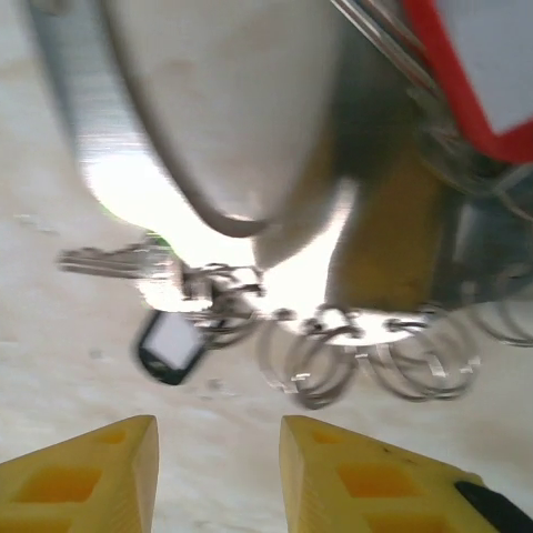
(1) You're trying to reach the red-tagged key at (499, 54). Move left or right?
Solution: Right
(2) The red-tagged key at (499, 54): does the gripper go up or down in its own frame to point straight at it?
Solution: Up
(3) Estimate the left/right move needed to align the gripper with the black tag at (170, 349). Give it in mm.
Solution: 16 mm left
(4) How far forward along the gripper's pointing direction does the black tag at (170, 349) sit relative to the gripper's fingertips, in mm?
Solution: 52 mm
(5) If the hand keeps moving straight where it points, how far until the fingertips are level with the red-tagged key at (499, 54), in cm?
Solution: 1.1 cm
